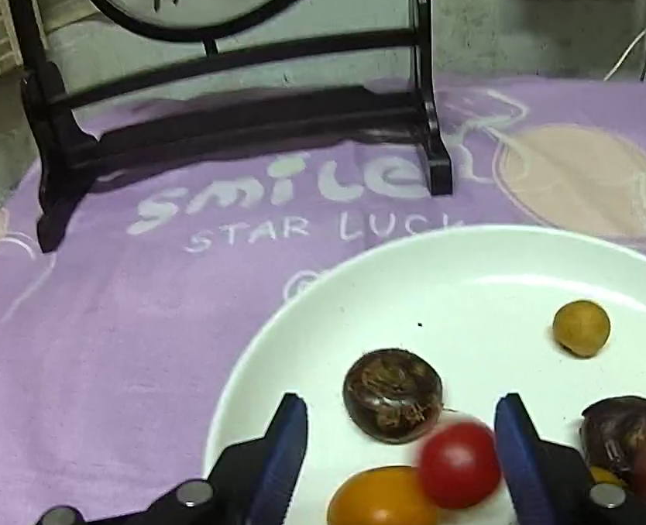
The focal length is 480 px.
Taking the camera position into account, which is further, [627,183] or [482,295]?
[627,183]

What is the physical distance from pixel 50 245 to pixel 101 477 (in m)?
0.248

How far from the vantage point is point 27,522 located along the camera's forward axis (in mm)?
178

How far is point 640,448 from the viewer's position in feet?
0.402

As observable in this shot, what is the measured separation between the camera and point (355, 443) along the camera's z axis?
0.195 metres

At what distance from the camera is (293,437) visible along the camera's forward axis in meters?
0.106

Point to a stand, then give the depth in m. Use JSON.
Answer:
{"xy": [214, 116], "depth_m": 0.395}

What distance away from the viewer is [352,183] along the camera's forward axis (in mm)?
361

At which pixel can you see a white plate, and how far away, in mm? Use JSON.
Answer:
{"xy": [477, 271], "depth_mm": 247}

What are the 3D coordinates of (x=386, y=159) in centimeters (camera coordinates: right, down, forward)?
(5.1, -8.6, 38.8)

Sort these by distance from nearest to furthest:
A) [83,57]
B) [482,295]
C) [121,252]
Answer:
[482,295]
[121,252]
[83,57]

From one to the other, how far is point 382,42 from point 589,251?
0.229 meters

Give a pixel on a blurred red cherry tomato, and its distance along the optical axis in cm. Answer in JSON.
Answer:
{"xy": [459, 464], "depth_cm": 13.8}

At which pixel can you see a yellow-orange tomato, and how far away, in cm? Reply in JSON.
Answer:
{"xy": [382, 515], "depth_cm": 13.5}

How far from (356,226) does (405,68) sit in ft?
2.539

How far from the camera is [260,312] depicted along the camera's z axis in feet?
0.885

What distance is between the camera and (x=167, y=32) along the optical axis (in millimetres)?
353

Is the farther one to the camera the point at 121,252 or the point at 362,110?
the point at 362,110

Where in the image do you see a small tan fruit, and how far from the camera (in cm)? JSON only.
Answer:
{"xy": [582, 327], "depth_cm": 19.8}

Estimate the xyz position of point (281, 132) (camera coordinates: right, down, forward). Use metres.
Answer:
(-0.037, -0.111, 0.399)

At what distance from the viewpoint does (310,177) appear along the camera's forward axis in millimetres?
375

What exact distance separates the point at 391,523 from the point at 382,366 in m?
0.074
